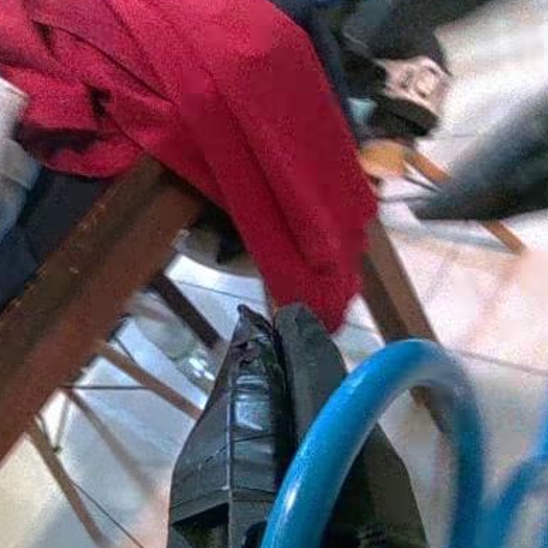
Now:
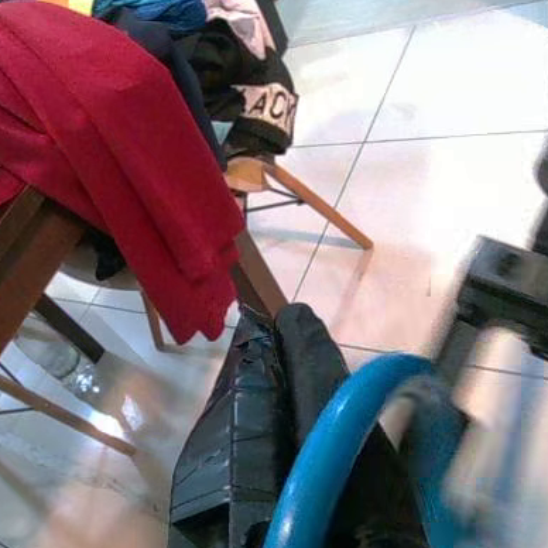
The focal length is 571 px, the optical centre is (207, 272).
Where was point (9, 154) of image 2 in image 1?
[129, 120]
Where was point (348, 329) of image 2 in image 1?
[484, 342]
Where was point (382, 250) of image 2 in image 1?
[535, 257]
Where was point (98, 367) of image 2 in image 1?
[211, 353]
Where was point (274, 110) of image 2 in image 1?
[421, 88]
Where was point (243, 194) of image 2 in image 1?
[379, 181]
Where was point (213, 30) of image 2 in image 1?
[361, 0]
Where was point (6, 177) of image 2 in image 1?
[125, 143]
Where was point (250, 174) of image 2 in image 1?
[389, 160]
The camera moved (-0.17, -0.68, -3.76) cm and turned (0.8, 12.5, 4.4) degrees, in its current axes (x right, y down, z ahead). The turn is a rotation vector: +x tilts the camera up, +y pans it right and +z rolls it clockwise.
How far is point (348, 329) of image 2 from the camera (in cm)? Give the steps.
Match in image 1: (484, 342)
Lens distortion: small
Corrected for the turn = (484, 342) rotated by (-0.8, -12.5, -4.4) degrees = (348, 329)
Disparity in x = 348 - 348 = 0 px, too small to triangulate
Depth ≈ 94.6 cm
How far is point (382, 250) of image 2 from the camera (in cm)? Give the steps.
Match in image 1: (535, 257)
Lens distortion: small
Corrected for the turn = (535, 257) rotated by (-0.8, -12.5, -4.4) degrees = (384, 248)
Disparity in x = 384 - 382 = 2 px, too small to triangulate
Depth ≈ 100.2 cm
